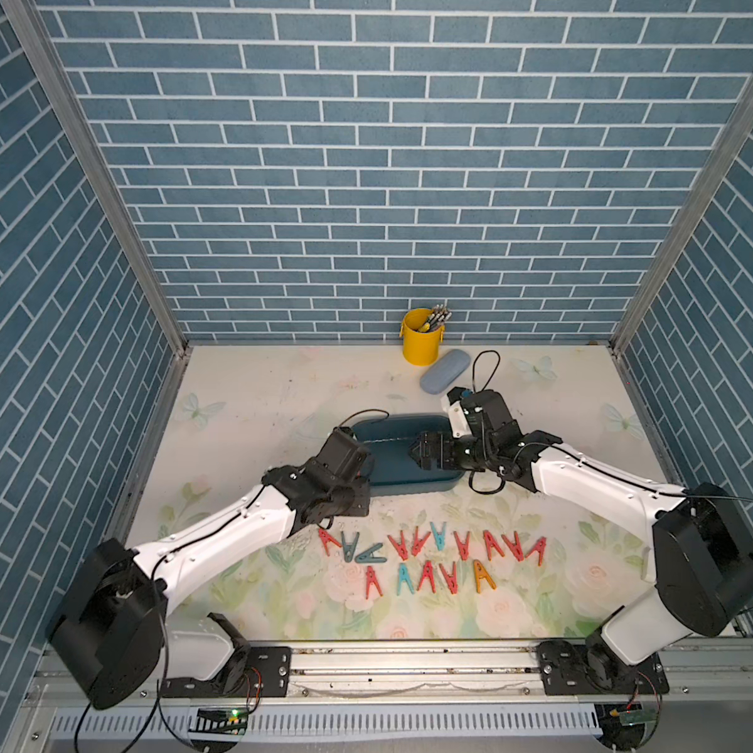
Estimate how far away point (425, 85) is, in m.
0.797
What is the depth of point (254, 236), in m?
1.027
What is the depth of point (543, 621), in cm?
80.8
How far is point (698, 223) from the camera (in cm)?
97.0
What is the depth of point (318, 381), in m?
1.152
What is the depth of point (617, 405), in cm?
111.5
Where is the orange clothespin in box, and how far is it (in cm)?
(479, 569), 85.1 cm
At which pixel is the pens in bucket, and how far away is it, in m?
(440, 314), 1.059 m
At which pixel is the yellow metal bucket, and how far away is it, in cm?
(420, 348), 116.0 cm
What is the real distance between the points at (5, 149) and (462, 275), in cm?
86.6
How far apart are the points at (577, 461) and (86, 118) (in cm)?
100.7
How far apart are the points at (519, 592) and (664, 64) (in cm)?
94.8
